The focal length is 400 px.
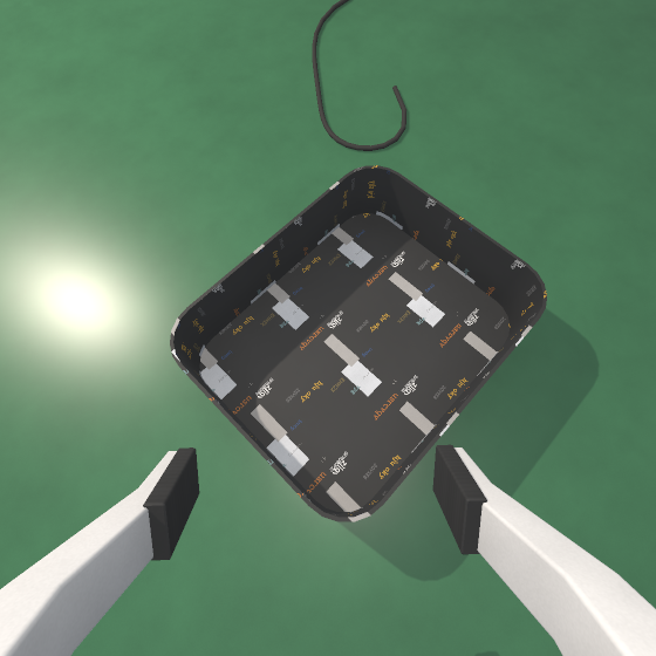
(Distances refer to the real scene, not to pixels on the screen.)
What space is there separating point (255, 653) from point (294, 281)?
0.276 meters

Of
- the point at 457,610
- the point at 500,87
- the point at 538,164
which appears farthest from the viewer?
the point at 500,87

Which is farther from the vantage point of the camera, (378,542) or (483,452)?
(483,452)

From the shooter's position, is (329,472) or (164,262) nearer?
(329,472)

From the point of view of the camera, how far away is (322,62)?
478mm

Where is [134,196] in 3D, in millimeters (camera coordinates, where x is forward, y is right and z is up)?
(408, -196, 133)

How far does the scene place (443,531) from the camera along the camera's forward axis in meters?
0.292

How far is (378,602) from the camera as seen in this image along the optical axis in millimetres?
277

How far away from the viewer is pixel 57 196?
409mm

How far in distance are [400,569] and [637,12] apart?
69.4cm

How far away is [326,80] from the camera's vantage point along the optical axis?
0.467 meters

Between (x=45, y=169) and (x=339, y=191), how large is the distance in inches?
12.59

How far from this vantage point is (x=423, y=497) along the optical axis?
11.85 inches

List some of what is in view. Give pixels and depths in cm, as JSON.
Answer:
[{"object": "bin", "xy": [357, 336], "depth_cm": 34.6}]

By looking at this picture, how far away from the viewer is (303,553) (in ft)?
0.945

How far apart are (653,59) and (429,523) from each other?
579 mm

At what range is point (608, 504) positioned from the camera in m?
0.298

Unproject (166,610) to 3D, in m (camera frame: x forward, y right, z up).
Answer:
(0.276, -0.110, -0.193)
